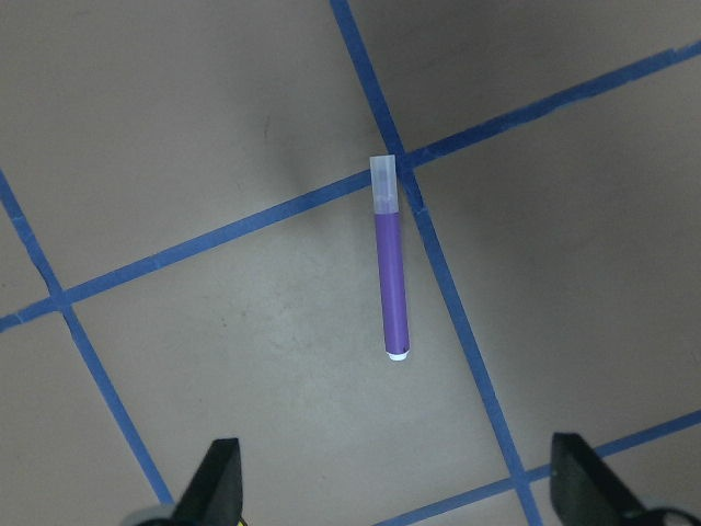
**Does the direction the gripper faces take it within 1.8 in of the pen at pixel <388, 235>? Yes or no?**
no

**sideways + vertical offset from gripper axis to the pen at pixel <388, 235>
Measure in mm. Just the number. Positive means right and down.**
8, -58

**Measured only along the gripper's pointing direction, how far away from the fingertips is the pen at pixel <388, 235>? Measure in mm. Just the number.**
165

